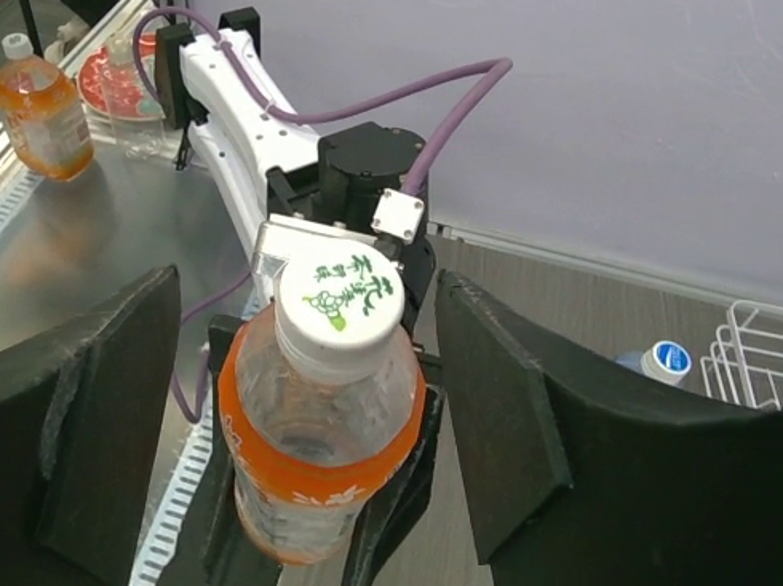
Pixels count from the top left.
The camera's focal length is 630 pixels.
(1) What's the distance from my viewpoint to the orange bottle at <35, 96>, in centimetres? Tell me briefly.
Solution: The orange bottle at <35, 96> sits 76.0 centimeters from the camera.
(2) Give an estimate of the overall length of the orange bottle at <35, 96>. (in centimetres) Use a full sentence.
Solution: At full length, the orange bottle at <35, 96> measures close to 20.2 centimeters.
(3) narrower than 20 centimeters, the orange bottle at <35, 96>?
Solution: Yes
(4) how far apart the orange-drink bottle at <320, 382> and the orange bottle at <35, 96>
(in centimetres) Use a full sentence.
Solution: The orange bottle at <35, 96> lies at a distance from the orange-drink bottle at <320, 382> of about 72.1 centimeters.
